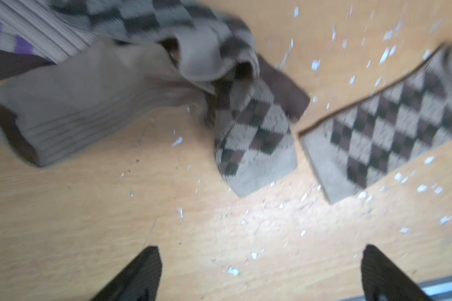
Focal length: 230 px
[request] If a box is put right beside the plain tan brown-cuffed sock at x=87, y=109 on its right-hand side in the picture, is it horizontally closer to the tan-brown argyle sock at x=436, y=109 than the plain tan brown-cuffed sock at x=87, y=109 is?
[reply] yes
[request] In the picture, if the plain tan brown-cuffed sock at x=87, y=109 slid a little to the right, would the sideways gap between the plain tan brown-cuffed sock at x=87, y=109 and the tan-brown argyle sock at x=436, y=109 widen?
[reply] no
